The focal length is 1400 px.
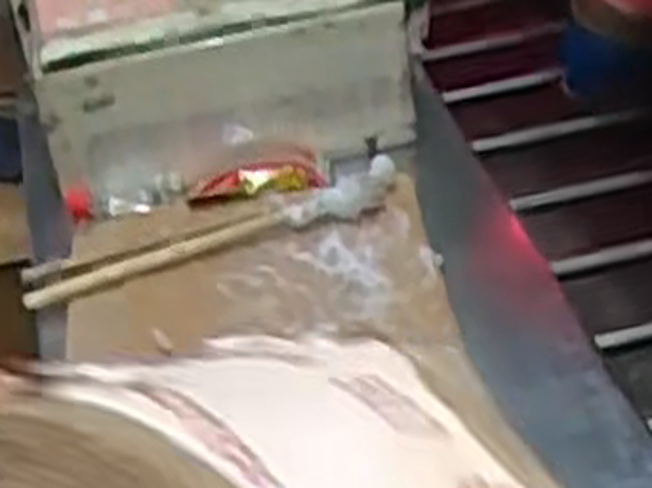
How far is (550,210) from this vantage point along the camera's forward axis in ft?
2.609

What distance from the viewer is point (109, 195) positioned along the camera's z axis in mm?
714

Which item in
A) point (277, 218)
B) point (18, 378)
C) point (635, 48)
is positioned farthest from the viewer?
point (635, 48)

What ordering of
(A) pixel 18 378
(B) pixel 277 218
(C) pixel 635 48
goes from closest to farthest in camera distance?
(A) pixel 18 378
(B) pixel 277 218
(C) pixel 635 48

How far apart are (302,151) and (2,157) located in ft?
1.235

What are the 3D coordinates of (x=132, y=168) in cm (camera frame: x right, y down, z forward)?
(-10.0, -3.9, 72.1)

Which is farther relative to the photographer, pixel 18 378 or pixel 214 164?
pixel 214 164

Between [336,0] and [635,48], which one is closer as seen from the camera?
[336,0]

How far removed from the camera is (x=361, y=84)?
0.719 metres

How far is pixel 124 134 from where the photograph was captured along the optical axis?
71.2 centimetres

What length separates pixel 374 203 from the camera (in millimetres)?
689

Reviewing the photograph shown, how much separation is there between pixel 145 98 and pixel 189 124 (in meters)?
0.030

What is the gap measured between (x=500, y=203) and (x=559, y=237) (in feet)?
0.297

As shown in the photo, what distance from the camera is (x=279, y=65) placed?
711 mm

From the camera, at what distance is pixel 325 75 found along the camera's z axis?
716 millimetres

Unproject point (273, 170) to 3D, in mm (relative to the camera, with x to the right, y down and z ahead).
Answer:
(-27, -37, 714)

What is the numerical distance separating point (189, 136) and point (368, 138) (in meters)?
0.096

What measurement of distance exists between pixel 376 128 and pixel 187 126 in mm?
99

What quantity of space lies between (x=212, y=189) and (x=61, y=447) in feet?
1.784

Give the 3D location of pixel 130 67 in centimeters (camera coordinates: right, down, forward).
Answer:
(-9.7, -8.7, 69.2)

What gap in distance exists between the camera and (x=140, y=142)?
2.363 feet

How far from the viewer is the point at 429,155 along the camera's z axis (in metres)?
0.756

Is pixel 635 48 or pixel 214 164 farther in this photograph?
pixel 635 48
